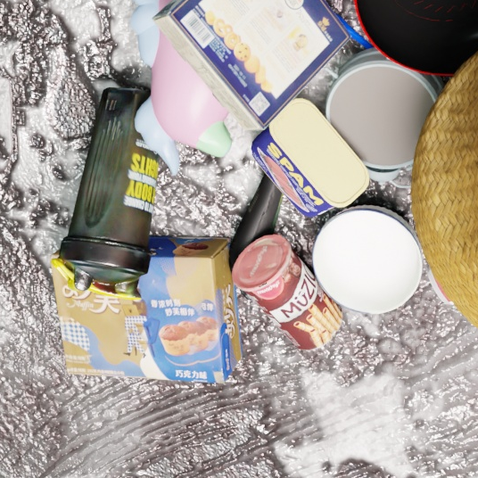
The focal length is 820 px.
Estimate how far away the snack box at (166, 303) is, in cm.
96.5
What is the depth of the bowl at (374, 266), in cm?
88.2
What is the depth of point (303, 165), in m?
0.82
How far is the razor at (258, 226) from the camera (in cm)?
92.2
